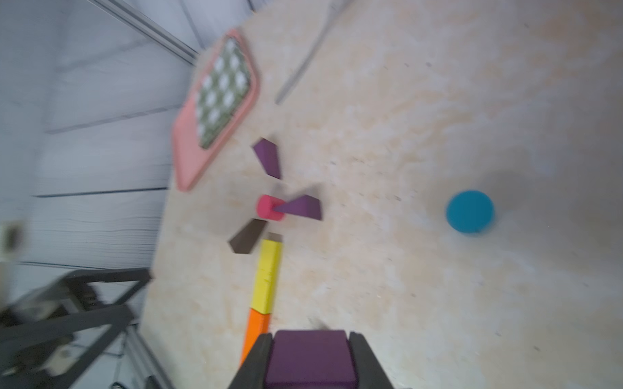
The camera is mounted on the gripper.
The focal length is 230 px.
Looking at the spot at pixel (424, 52) and the spot at pixel (82, 73), what sits nearer the lens is the spot at pixel (424, 52).
Between the spot at pixel (294, 260) and the spot at pixel (89, 230), the object deeper in the scene is the spot at pixel (89, 230).
Measured in 3D, the distance from the spot at pixel (466, 316) to the spot at pixel (294, 260) is 18 centimetres.
From the viewpoint of this photo, the spot at pixel (468, 313) is 17 centimetres away.
